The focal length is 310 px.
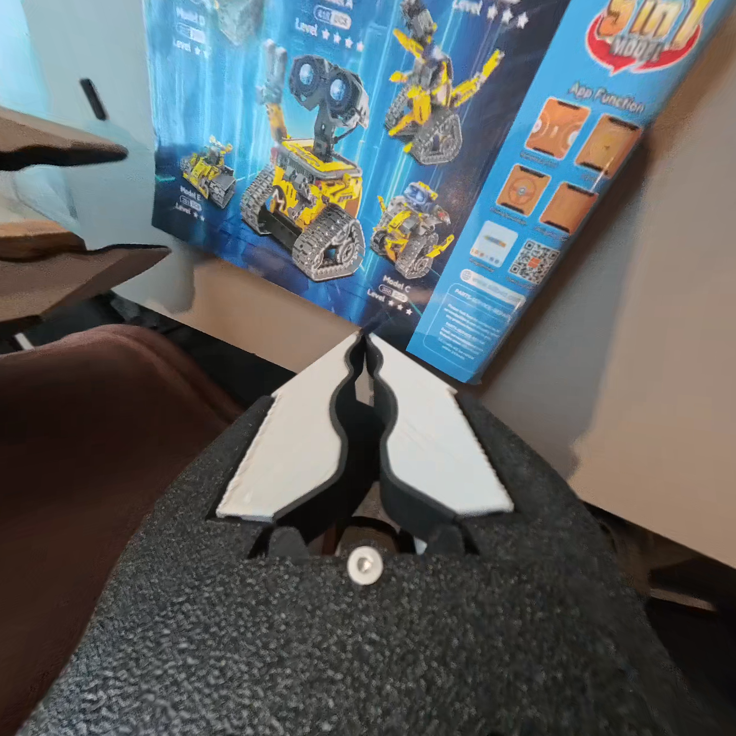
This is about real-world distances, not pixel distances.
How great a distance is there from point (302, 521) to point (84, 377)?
21.0cm

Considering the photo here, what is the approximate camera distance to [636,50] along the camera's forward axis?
3.26 inches

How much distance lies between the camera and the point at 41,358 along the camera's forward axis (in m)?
0.191

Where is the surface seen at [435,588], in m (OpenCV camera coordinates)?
(0.011, 0.035, 0.049)

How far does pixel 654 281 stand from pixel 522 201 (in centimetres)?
5.3

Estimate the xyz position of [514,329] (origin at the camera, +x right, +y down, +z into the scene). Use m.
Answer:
(0.062, -0.016, 0.130)

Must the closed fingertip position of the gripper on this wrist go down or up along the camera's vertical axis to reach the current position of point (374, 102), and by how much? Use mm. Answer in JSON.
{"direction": "up", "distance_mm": 80}

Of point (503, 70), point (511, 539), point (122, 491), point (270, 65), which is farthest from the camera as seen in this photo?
point (122, 491)

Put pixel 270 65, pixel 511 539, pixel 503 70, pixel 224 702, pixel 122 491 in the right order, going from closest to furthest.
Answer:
pixel 224 702 → pixel 511 539 → pixel 503 70 → pixel 270 65 → pixel 122 491

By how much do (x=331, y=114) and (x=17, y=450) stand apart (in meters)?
0.217

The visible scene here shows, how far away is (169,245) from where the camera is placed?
17.8 cm

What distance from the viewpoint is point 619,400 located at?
126mm

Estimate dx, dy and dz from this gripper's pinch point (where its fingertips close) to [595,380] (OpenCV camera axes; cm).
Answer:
(9.4, 1.9, -2.6)

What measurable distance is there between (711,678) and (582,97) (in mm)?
692

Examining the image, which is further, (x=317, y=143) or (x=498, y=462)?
(x=317, y=143)

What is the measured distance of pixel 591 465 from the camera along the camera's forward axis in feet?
0.469

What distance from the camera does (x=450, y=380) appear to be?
152mm

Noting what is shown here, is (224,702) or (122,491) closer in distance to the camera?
(224,702)

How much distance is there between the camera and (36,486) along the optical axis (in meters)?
0.153

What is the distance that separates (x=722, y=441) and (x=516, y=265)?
106 mm

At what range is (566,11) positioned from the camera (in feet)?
0.277

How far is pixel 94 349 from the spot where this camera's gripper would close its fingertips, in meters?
0.193

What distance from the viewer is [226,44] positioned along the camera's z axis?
119 millimetres

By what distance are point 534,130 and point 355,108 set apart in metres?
0.062

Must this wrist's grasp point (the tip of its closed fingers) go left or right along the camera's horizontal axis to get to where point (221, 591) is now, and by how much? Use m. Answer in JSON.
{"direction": "left", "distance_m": 0.022}

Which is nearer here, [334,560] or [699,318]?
[334,560]

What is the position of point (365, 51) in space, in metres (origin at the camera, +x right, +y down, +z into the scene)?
(-0.001, -0.107, 0.104)
